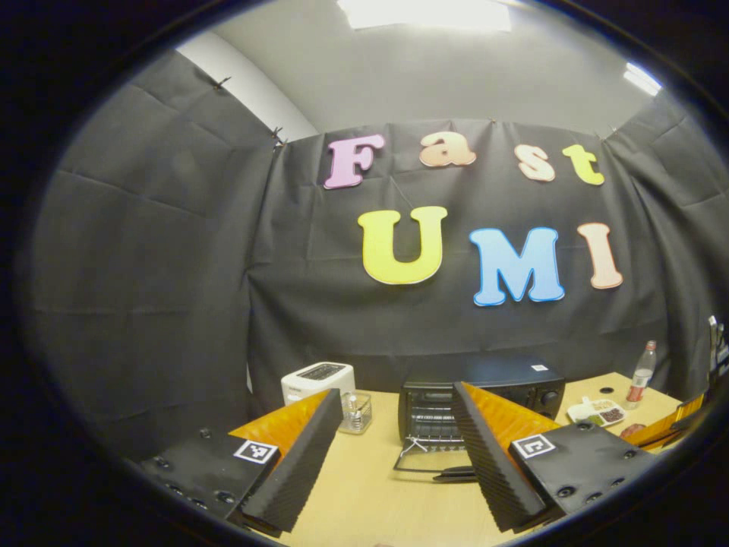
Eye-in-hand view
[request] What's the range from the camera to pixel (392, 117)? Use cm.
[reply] 223.0 centimetres
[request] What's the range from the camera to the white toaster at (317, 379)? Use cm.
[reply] 58.3 centimetres
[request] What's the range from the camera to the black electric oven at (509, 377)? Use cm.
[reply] 41.3 centimetres
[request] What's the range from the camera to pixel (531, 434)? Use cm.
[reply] 6.2 centimetres
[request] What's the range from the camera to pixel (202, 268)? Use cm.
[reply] 78.3 centimetres
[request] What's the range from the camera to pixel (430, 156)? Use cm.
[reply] 103.3 centimetres
